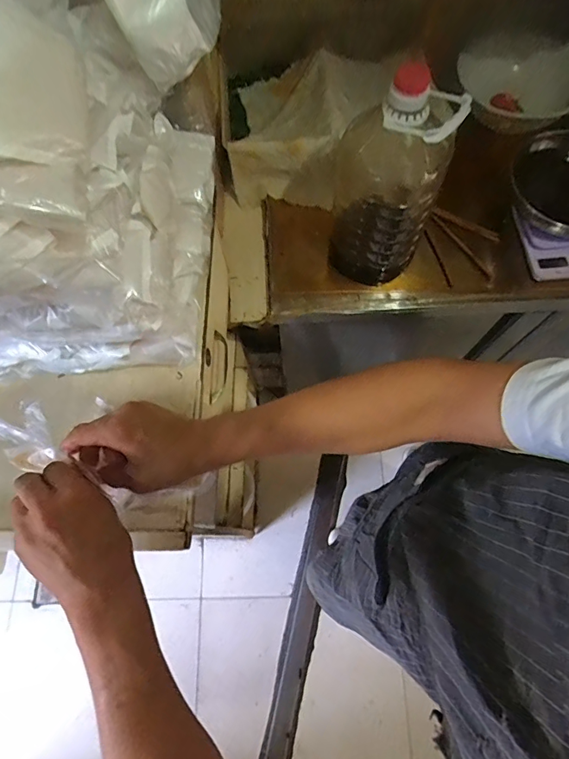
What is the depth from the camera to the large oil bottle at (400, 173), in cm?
66.9
